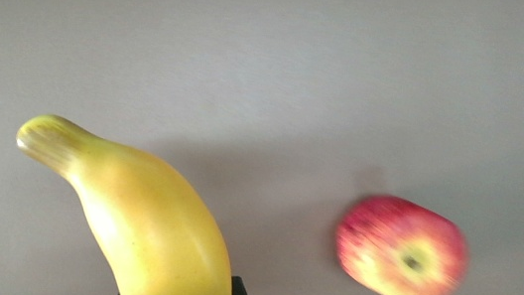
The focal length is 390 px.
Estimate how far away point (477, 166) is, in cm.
28.4
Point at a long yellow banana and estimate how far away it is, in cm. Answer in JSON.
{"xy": [157, 232], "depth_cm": 12.2}
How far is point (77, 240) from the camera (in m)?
0.298
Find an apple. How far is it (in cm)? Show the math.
Location: (399, 248)
Edges: (379, 293), (422, 207)
Span in pixels = √((422 − 379)² + (293 − 207)²) = 96 px
Real span ≈ 6.0 cm
Distance = focal length × real span ÷ span in pixels = 390 × 6.0 ÷ 96 = 24.4 cm
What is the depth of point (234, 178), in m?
0.290
